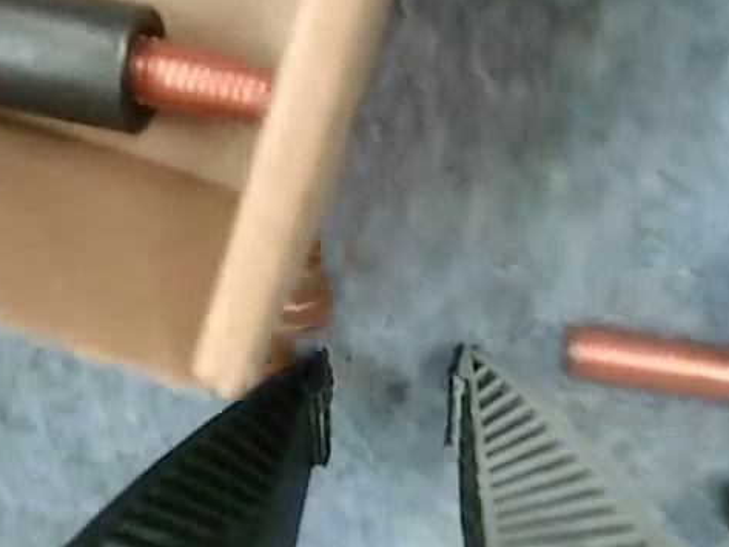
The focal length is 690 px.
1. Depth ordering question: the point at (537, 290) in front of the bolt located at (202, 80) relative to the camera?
nope
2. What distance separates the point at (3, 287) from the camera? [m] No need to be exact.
about 0.07 metres
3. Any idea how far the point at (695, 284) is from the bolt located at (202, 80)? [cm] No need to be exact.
about 8 centimetres
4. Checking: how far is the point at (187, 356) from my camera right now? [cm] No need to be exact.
about 7 centimetres
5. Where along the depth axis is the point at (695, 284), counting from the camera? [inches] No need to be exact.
about 5 inches
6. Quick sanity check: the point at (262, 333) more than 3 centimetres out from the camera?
yep
